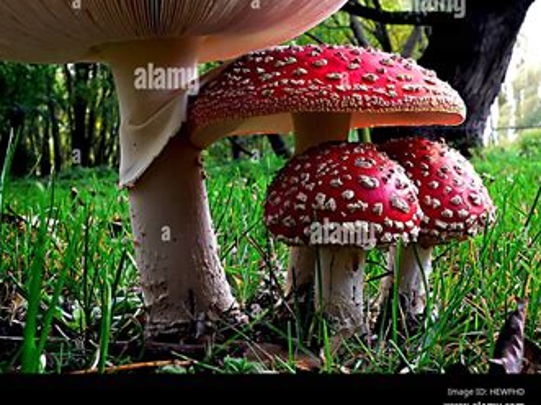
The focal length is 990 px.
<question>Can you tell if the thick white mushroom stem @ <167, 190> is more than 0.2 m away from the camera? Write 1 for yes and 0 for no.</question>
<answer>1</answer>
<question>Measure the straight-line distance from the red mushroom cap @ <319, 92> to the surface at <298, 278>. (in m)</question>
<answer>About 0.093 m</answer>
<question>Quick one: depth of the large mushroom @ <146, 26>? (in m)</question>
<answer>About 0.380 m</answer>
